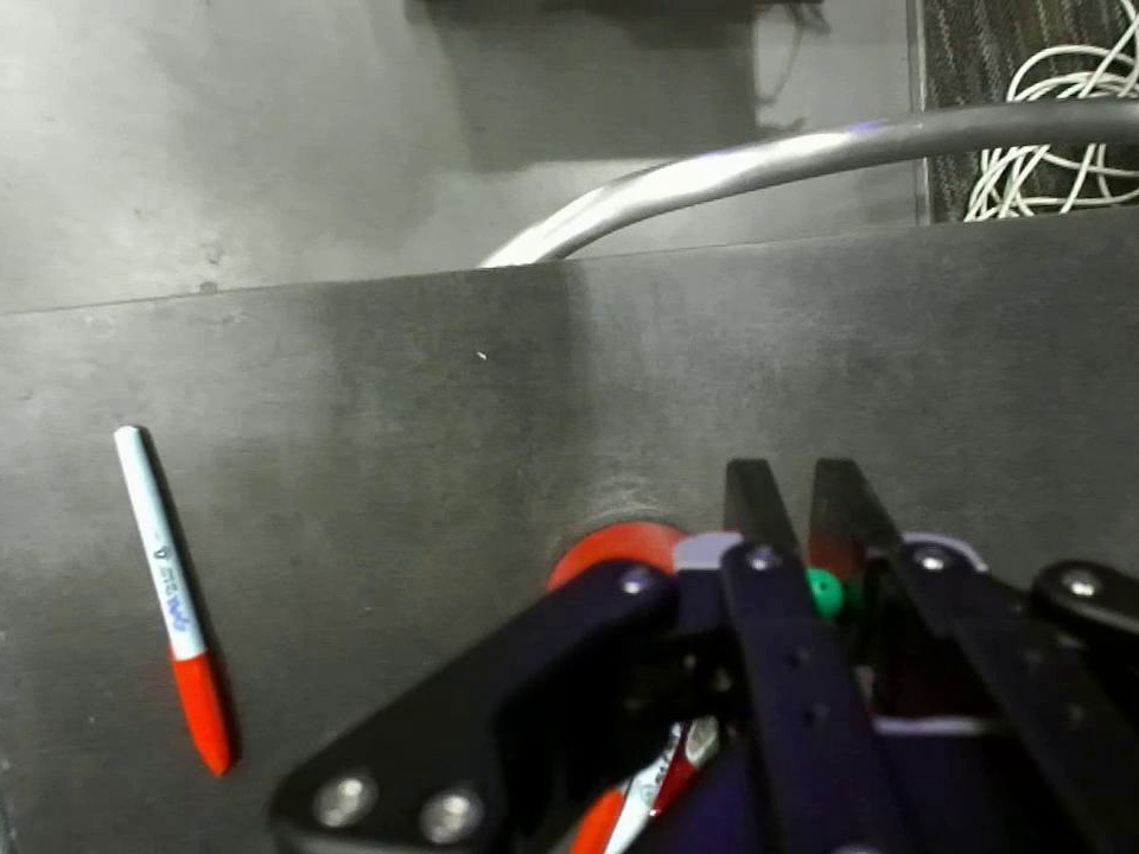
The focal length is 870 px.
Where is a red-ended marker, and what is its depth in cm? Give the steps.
Position in the image: (190, 650)
Endpoints: (130, 426), (220, 775)
Span in the image = √((220 - 130)² + (775 - 426)²) = 360 px
Real span ≈ 14.5 cm
Depth = focal length × real span / span in the image = 870 × 14.5 / 360 = 35.0 cm
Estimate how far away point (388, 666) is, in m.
0.36
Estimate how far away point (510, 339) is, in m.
0.35
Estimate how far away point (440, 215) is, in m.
1.16
